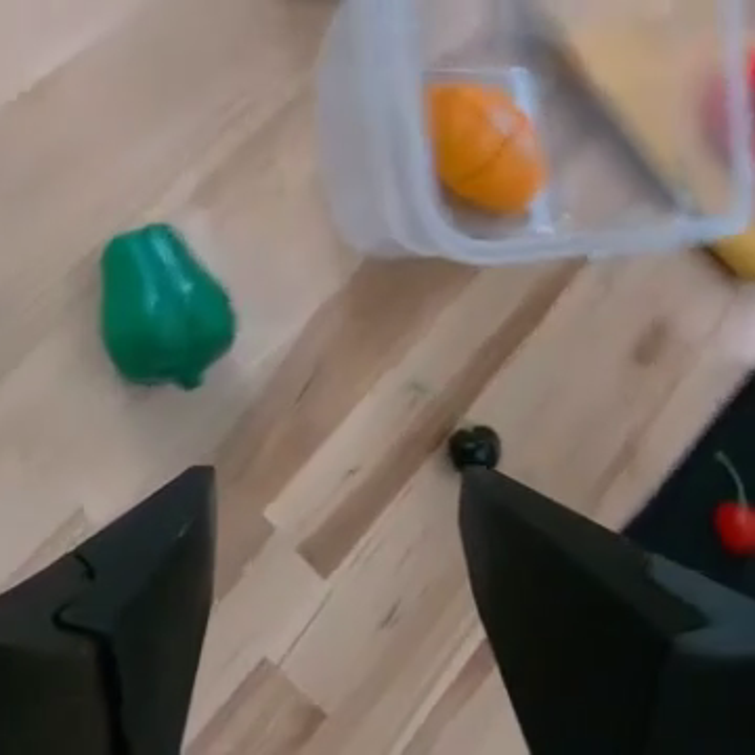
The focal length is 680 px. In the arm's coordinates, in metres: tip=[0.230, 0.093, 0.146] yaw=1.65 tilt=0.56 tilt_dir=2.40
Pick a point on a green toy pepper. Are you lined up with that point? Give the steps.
Green toy pepper: at (166, 311)
Spot straight below the gripper: (135, 440)
Error right in the picture ≈ 0.002 m
Error up in the picture ≈ 0.045 m
Picture right, in the arm's axes = (cos(yaw), sin(yaw)) = (cos(1.65), sin(1.65)) = (-0.079, 0.997)
Picture up, in the arm's axes = (-sin(yaw), cos(yaw)) = (-0.997, -0.079)
Move = error right × picture right + error up × picture up = 0.002 × (-0.079, 0.997) + 0.045 × (-0.997, -0.079) = (-0.045, -0.002) m
Target = tip + move = (0.230, 0.093) + (-0.045, -0.002) = (0.185, 0.091) m
Distance to move = √((-0.045)² + (-0.002)²) = 0.045 m
Lined up (within 0.02 m)? 0.045 ≥ 0.02, so no
